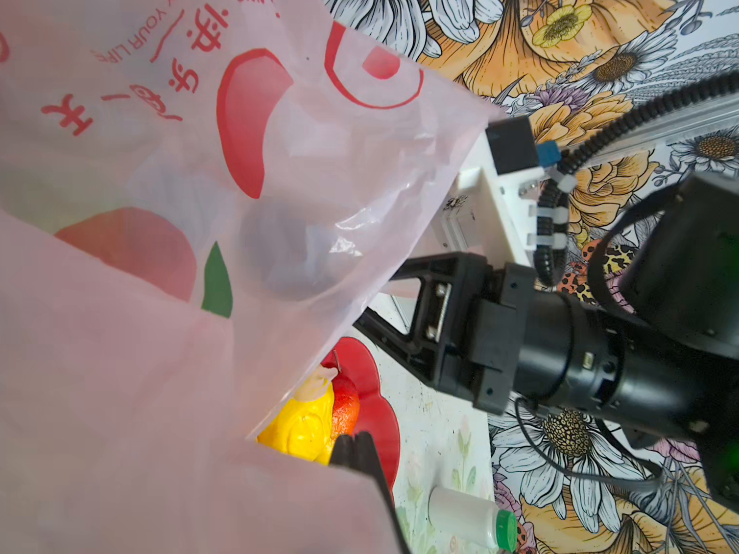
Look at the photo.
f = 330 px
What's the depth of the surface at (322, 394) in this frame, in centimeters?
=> Estimated at 24.7 centimeters.
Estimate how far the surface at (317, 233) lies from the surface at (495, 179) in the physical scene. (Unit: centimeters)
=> Straight line: 11.0 centimeters.
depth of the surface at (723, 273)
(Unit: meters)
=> 0.135 meters or so.
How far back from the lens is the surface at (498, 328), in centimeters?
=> About 15.2 centimeters.
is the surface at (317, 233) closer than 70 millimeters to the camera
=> no
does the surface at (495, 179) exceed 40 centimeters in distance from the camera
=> no
